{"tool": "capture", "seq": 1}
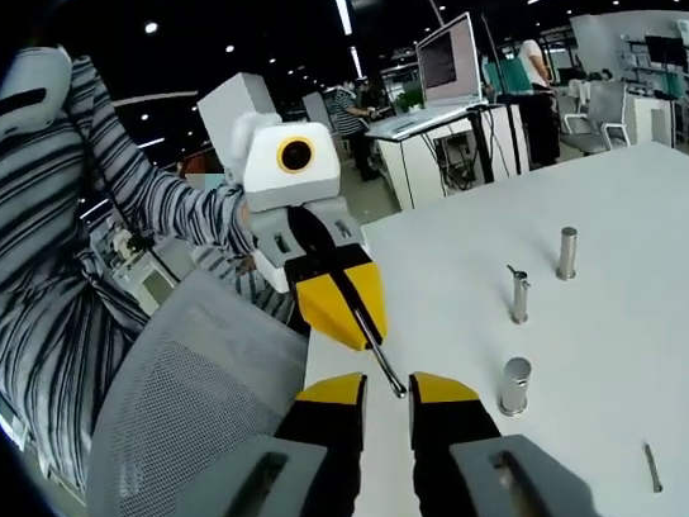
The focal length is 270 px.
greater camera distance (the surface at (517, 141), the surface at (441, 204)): the surface at (517, 141)
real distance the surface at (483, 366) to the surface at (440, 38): 80 cm
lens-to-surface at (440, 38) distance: 53 cm
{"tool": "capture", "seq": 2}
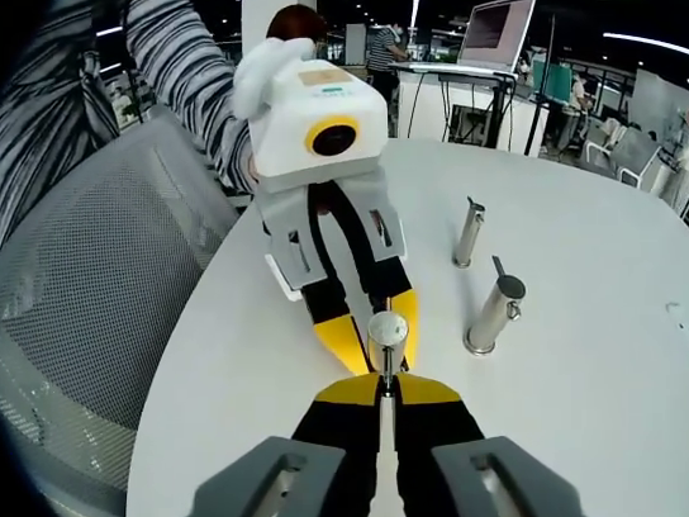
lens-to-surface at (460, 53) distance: 62 cm
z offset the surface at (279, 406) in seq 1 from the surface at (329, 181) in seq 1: 9 cm
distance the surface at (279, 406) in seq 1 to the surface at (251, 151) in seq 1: 29 cm
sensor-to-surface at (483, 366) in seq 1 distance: 21 cm
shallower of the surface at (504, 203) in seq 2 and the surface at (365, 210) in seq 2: the surface at (365, 210) in seq 2
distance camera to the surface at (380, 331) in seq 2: 12 cm
